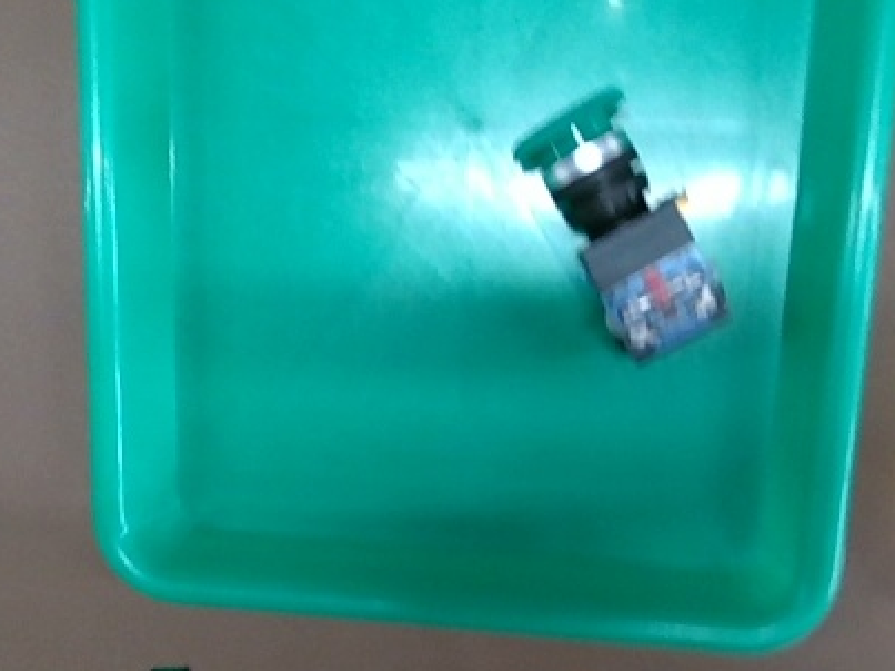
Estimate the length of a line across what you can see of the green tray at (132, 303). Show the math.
True span: about 25.0 cm
Edge pixels: (85, 253), (876, 253)
Apparent span = 876 - 85 = 791 px
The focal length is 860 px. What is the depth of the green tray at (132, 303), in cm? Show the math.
Depth = focal length * true span / apparent span = 860 * 25.0 / 791 = 27.2 cm
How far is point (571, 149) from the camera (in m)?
0.25
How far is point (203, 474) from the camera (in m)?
0.32
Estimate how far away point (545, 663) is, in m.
0.31
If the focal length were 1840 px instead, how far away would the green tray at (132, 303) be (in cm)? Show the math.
Depth = focal length * true span / apparent span = 1840 * 25.0 / 791 = 58.2 cm
